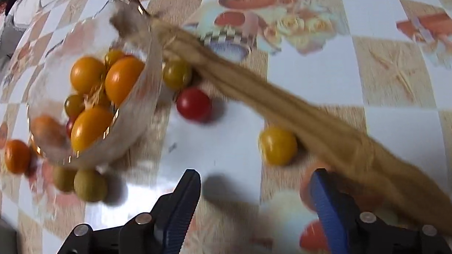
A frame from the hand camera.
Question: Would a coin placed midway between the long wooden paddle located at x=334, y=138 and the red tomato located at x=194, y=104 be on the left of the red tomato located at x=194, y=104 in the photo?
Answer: no

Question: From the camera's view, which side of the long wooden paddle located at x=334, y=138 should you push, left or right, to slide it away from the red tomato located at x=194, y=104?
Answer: left

